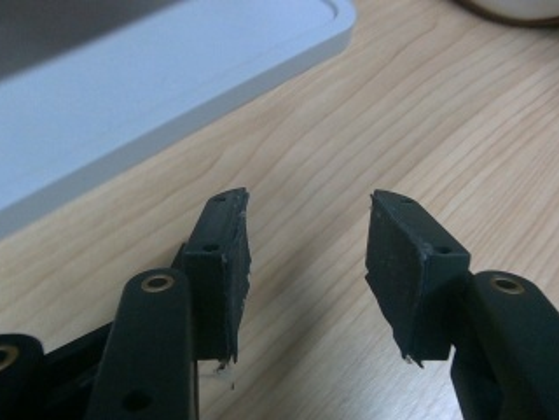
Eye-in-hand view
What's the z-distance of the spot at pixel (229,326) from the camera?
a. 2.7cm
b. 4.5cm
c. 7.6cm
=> c
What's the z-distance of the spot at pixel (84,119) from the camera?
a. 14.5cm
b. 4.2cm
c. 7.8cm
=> a
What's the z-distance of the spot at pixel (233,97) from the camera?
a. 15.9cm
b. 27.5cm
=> a
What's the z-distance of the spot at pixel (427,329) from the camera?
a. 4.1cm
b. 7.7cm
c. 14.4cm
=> b
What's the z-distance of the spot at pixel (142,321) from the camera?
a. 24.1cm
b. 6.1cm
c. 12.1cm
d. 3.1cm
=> b
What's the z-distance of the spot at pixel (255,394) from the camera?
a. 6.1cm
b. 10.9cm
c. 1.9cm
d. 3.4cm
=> b
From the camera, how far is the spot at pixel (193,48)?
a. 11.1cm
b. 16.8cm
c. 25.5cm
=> b
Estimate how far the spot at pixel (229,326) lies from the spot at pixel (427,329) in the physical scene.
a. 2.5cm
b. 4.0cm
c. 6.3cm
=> b
